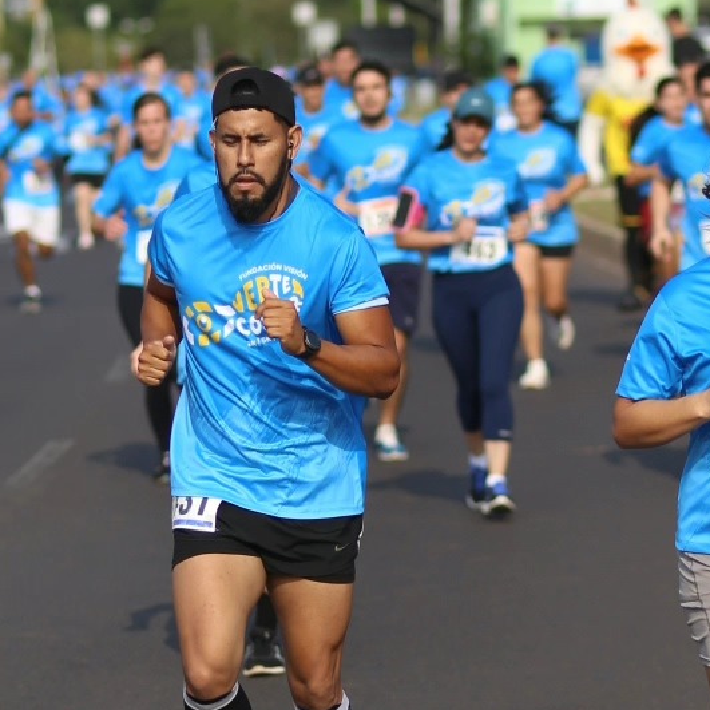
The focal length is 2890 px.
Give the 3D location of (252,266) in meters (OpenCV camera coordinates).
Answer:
(-0.23, -0.20, 6.56)

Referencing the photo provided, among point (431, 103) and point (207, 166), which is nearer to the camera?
point (207, 166)

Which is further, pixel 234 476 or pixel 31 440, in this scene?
pixel 31 440

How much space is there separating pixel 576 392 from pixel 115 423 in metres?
2.93

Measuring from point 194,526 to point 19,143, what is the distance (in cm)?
1985

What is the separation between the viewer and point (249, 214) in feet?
21.4

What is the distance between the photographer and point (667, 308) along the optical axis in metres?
6.31

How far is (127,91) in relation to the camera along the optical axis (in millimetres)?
37606

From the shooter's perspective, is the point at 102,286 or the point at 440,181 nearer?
the point at 440,181

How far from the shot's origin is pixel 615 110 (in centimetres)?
2293

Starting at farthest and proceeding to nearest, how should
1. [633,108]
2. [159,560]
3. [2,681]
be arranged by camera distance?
[633,108]
[159,560]
[2,681]

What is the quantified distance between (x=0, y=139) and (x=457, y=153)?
14170mm

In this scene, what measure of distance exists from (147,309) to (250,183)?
0.51 metres

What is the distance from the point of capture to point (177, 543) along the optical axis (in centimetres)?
669

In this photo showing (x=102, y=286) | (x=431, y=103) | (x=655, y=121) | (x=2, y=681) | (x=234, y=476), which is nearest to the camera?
(x=234, y=476)

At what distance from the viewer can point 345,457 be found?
6.69 meters

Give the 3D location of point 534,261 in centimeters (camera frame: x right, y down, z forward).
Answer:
(111, -58, 1805)

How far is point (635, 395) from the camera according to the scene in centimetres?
633

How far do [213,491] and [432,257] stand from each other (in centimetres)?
721

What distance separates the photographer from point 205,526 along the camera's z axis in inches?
259

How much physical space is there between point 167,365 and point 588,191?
33.1m

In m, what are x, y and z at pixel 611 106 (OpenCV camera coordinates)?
(2.05, -1.98, 23.19)

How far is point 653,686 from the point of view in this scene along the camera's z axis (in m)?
9.44
